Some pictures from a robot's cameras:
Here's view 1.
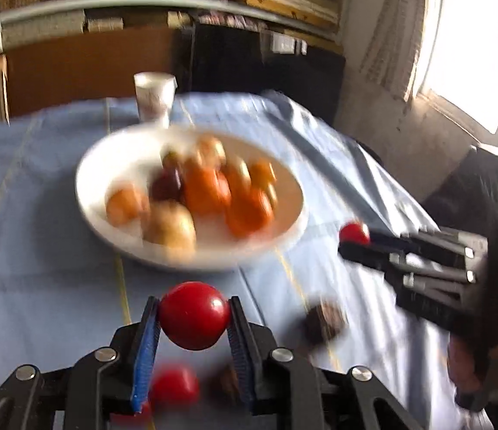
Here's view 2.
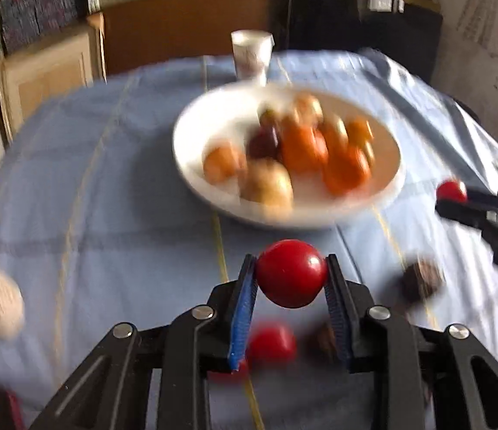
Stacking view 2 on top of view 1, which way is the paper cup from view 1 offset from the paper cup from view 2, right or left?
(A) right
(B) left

(B) left

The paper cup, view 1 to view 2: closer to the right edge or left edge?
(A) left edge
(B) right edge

(B) right edge

